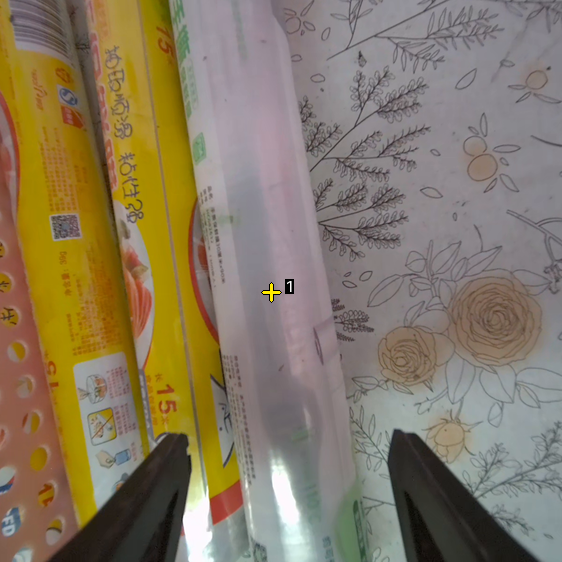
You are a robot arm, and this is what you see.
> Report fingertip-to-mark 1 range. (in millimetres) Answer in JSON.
{"value_mm": 50}
